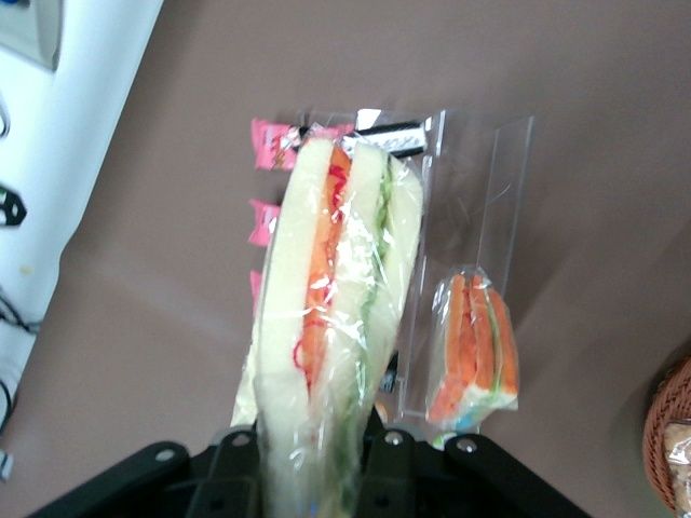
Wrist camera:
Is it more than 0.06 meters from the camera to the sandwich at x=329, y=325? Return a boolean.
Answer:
True
